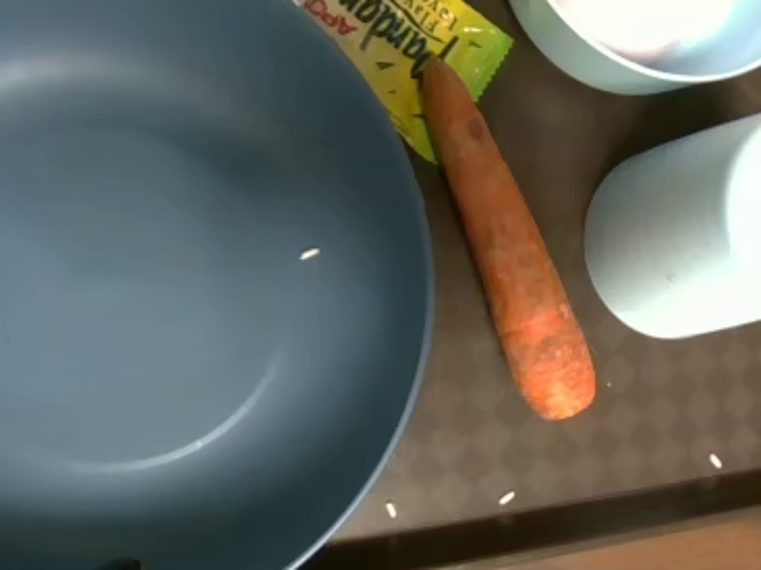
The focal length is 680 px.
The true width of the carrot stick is 0.9 inches.
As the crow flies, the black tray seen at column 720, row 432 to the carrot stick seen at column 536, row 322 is 4.0 inches.
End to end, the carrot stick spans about 5.2 inches.
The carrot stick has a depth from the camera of 9.0 inches.
